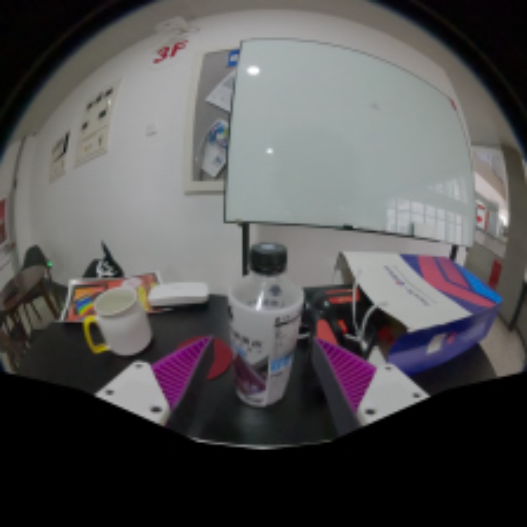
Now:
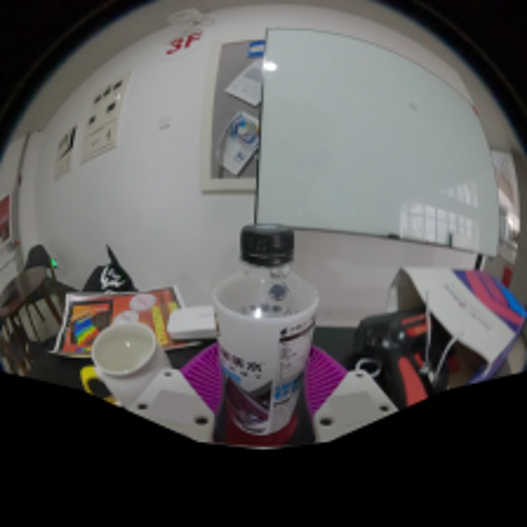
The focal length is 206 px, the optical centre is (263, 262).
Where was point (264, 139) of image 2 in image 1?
[232, 146]
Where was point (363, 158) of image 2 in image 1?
[319, 160]
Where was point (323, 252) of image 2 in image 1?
[295, 246]
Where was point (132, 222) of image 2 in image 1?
[122, 222]
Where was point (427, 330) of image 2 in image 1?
[352, 300]
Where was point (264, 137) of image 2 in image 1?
[232, 144]
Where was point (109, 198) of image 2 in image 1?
[101, 200]
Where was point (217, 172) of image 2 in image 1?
[198, 175]
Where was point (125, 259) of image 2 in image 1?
[118, 254]
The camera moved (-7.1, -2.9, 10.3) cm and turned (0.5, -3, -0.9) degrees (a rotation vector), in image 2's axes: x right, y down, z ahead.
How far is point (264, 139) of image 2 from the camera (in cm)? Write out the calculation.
Match in image 1: (232, 146)
Lens distortion: too large to triangulate
Estimated depth: about 51.8 cm
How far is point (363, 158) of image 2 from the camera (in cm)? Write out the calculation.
Match in image 1: (319, 160)
Lens distortion: too large to triangulate
Estimated depth: about 49.0 cm
